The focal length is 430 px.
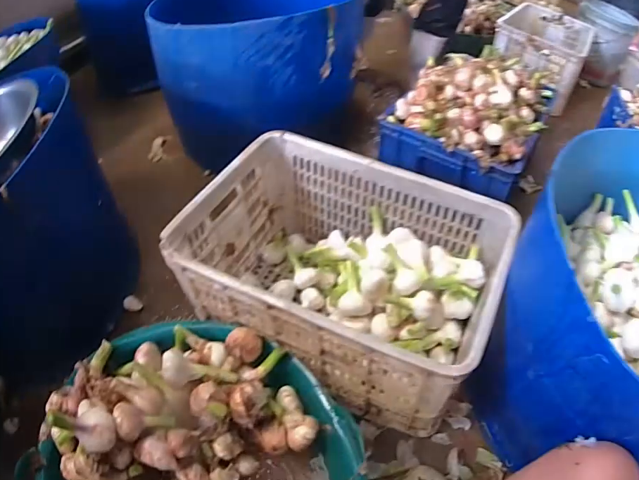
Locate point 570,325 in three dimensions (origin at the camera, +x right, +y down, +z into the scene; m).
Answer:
(0.268, 0.096, 0.406)

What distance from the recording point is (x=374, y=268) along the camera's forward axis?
82.7 cm

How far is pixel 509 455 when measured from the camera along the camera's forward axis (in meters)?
0.664

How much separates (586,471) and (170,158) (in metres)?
1.346

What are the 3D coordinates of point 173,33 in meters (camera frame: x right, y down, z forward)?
(-0.375, -0.480, 0.915)

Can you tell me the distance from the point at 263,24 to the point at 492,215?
645mm

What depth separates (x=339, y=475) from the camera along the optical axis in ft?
1.869

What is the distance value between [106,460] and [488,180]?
934 millimetres

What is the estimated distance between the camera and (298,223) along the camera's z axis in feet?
3.373

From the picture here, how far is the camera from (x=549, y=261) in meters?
0.450

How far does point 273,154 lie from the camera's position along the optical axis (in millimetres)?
887

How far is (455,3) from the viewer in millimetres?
1262

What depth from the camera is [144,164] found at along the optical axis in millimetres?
1292

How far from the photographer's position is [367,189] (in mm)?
847

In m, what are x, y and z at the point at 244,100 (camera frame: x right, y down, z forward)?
(-0.193, -0.332, 1.008)
